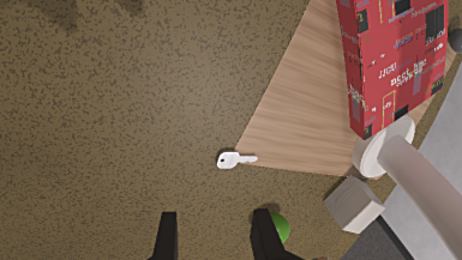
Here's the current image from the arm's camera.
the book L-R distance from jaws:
Right by 6 inches.
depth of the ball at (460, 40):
10 inches.
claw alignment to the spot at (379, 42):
Right by 6 inches; up by 3 inches.
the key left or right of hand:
Right.
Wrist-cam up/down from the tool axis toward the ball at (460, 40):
Up.
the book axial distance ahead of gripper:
5 inches.
